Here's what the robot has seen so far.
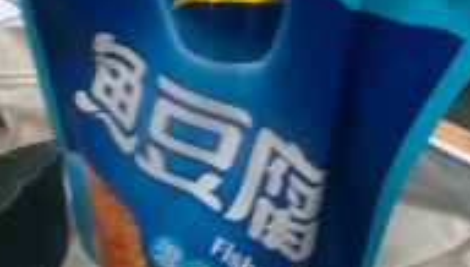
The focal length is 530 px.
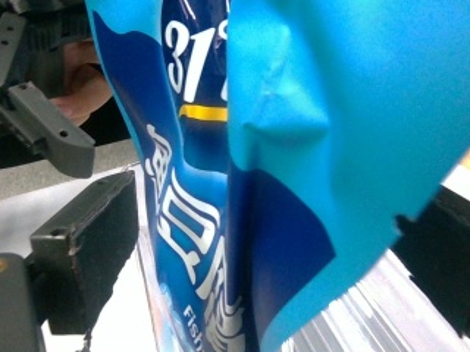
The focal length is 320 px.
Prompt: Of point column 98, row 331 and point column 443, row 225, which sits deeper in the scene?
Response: Point column 98, row 331.

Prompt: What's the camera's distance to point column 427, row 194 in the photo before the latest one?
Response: 24.6 centimeters.

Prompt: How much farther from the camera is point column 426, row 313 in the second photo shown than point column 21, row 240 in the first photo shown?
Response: 16.3 centimeters.

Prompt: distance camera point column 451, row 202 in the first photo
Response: 24.1 centimeters.

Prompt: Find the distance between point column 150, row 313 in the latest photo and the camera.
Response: 25.4 centimeters.

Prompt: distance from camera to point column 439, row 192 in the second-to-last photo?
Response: 24.3 centimeters.

